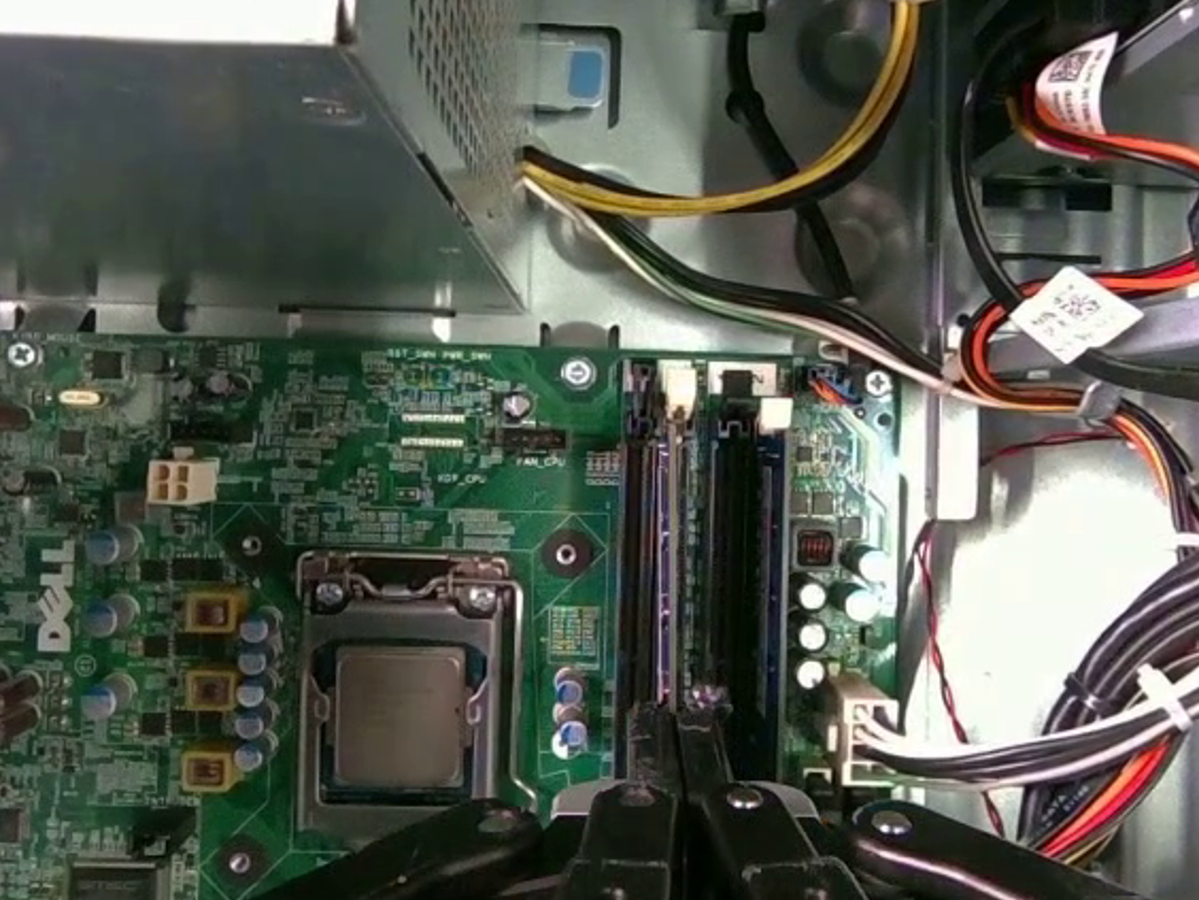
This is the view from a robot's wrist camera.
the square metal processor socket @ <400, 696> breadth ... 30 mm.
